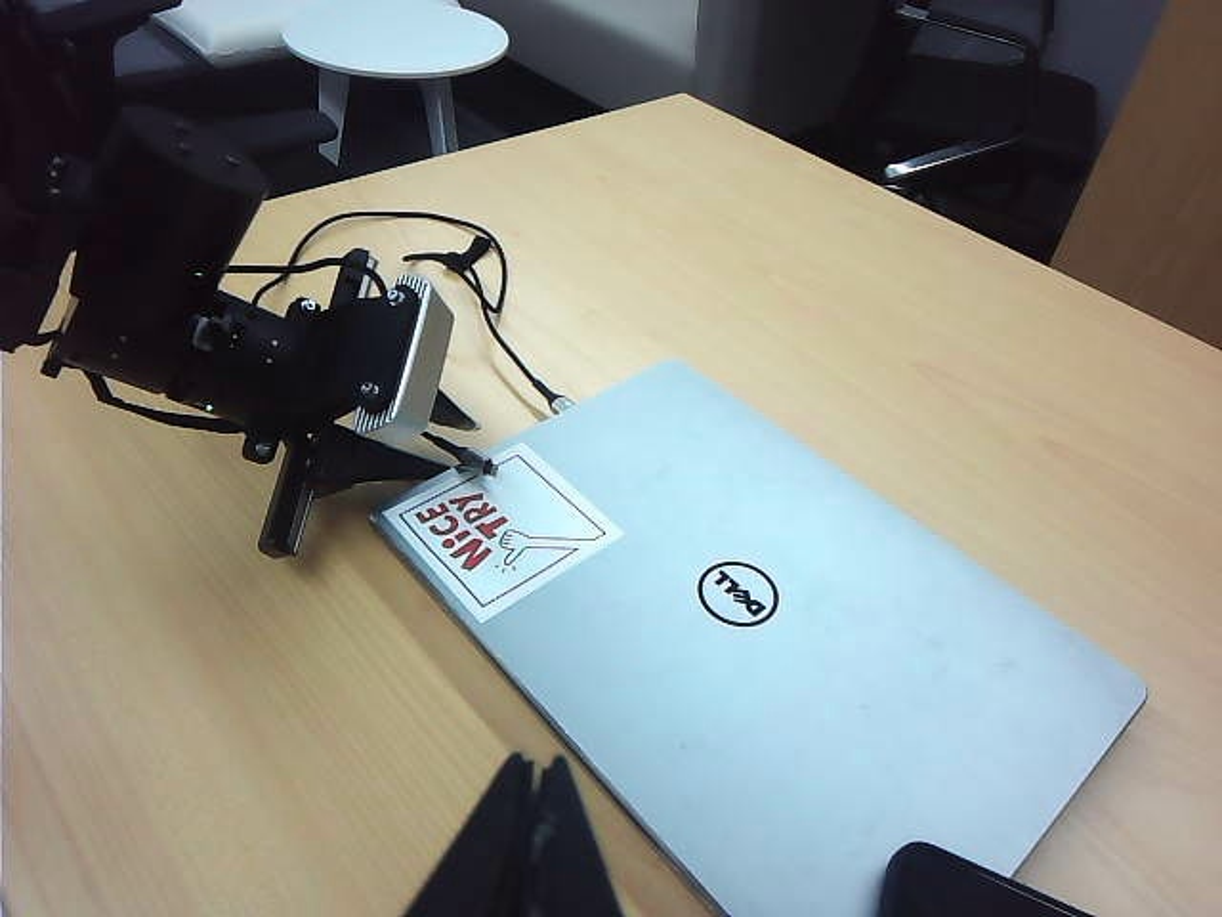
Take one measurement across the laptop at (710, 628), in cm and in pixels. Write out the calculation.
Actual size ≈ 30.4 cm
Edge pixels: (498, 469), (1021, 861)
Apparent size = √((1021 - 498)² + (861 - 469)²) = 654 px
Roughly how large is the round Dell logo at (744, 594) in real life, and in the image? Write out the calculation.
Actual size ≈ 4.0 cm
Edge pixels: (697, 594), (778, 594)
Apparent size = 778 - 697 = 81 px
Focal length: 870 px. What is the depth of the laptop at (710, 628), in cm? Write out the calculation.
Distance = focal length × actual size / apparent size = 870 × 30.4 / 654 = 40.4 cm
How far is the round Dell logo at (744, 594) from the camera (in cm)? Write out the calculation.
Distance = focal length × actual size / apparent size = 870 × 4.0 / 81 = 43.0 cm
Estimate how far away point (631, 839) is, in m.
0.358
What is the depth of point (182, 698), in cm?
38.9
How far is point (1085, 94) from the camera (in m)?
2.139
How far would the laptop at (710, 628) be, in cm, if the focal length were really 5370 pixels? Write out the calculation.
Distance = focal length × actual size / apparent size = 5370 × 30.4 / 654 = 249.6 cm
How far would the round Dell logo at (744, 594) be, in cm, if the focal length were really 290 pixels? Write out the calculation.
Distance = focal length × actual size / apparent size = 290 × 4.0 / 81 = 14.3 cm
